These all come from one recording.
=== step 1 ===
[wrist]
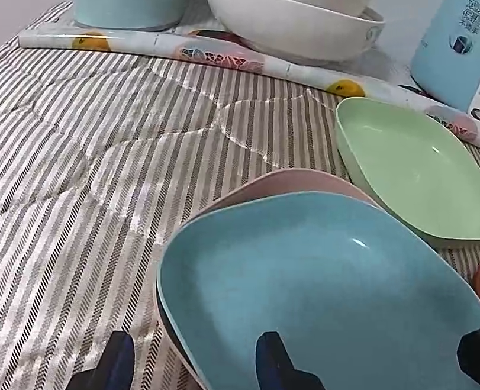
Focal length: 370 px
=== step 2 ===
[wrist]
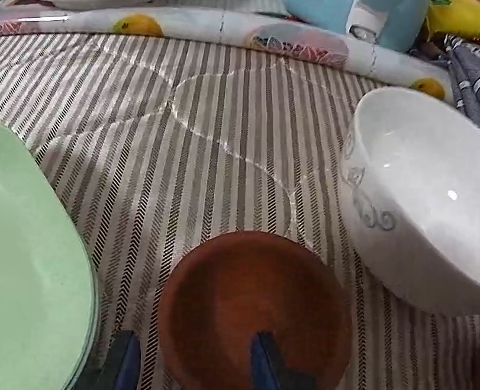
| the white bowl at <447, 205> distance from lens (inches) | 7.6 |
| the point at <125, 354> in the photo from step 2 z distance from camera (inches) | 3.7 |
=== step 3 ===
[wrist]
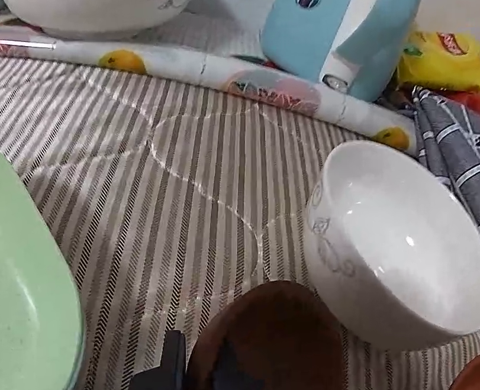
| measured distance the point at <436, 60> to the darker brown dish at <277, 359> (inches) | 15.7 |
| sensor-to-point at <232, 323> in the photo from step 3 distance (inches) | 4.4 |
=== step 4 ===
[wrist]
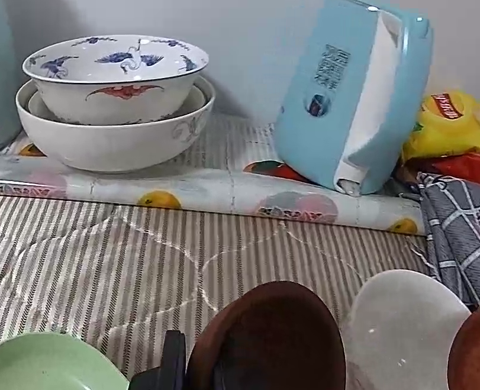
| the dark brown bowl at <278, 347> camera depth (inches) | 5.1 |
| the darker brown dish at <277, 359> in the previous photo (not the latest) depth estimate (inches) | 5.1 |
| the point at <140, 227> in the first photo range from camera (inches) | 7.7 |
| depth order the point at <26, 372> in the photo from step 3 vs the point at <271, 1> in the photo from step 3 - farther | point at <271, 1> in the photo from step 3 |
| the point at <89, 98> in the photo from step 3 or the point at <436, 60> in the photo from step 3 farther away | point at <436, 60> in the photo from step 3 |
